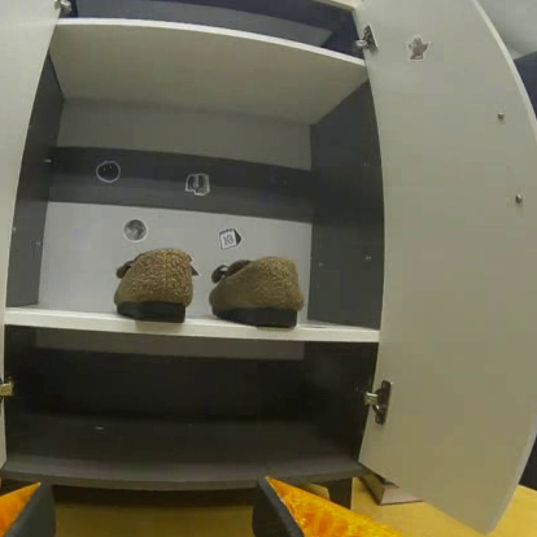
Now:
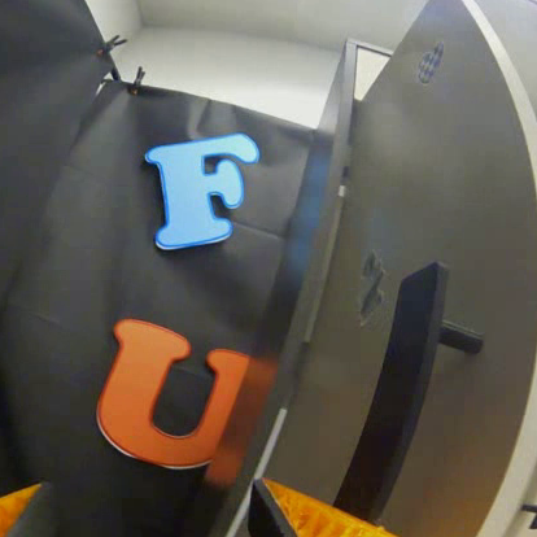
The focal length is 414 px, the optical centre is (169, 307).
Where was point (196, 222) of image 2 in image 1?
hidden
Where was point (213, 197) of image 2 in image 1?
hidden
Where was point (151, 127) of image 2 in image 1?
out of view
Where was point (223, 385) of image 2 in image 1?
hidden
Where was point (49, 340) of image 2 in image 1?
out of view
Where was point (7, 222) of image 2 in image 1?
out of view
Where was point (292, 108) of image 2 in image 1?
out of view
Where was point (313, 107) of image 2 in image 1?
out of view
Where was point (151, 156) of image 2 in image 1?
out of view
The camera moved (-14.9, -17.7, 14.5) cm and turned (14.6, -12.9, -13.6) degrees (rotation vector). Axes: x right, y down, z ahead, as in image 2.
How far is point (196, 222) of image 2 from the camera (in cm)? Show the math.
In image 1: hidden, so can't triangulate
Estimated depth: about 89.5 cm
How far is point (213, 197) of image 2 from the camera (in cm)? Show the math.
In image 1: hidden, so can't triangulate
Estimated depth: about 91.3 cm
